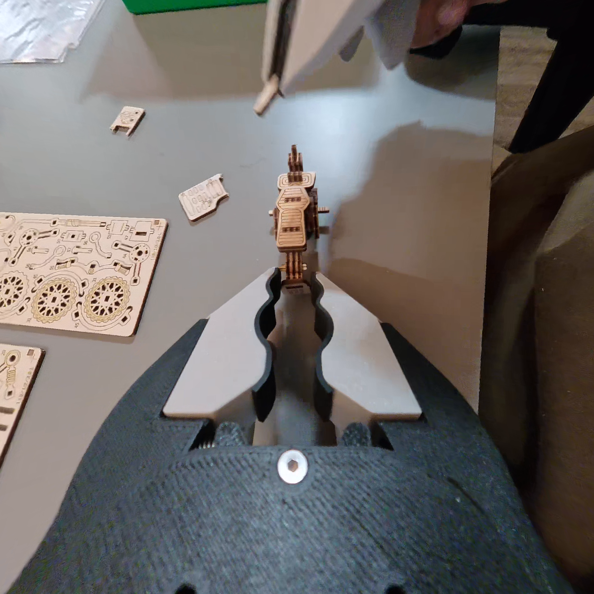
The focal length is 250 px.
Operator: Checking: how far is the surface at (511, 436) from my camera right now?
Robot: about 5.1 inches
Operator: Depth estimate for the surface at (501, 290), please.
Robot: about 6.1 inches
Operator: Looking from the camera, how much further away is the surface at (324, 129) than the surface at (170, 447)?
Robot: about 5.8 inches
Operator: Camera-to-surface at (13, 404) range?
Robot: about 6.2 inches
Operator: Can you estimate how far the surface at (324, 129) is from the surface at (511, 436)?
Robot: about 9.5 inches
Operator: Is it more than 6 inches from the camera to the surface at (283, 165)? (Y/N)
Robot: Y
Operator: How much distance separates the camera from the surface at (330, 380)?
Robot: about 2.9 inches
